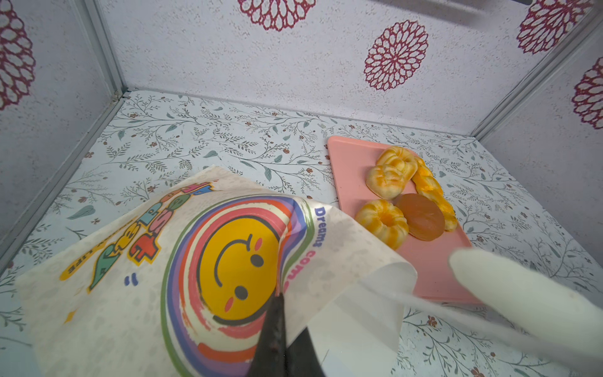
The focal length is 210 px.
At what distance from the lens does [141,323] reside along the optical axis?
0.12 metres

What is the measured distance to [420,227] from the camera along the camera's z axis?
0.41 meters

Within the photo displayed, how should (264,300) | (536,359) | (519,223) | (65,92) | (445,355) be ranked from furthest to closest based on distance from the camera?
(519,223)
(65,92)
(536,359)
(445,355)
(264,300)

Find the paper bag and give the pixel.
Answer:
(114, 310)

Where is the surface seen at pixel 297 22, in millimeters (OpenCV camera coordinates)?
(33, -374, 512)

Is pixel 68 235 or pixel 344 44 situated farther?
pixel 344 44

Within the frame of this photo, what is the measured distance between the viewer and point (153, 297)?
0.13 m

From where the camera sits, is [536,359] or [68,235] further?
[536,359]

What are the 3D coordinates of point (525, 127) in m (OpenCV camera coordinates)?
(0.777, -0.178, 0.678)

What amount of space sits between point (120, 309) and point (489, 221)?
0.70m

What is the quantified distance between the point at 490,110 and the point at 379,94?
43.0 cm

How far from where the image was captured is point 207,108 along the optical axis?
554 mm

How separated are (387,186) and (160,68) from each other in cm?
62.8

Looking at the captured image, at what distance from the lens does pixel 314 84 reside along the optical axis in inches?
24.51

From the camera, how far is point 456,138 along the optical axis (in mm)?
732

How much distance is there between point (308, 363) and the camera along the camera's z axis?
58 mm

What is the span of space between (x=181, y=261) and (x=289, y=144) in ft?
1.42

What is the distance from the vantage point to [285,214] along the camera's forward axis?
12.9 cm
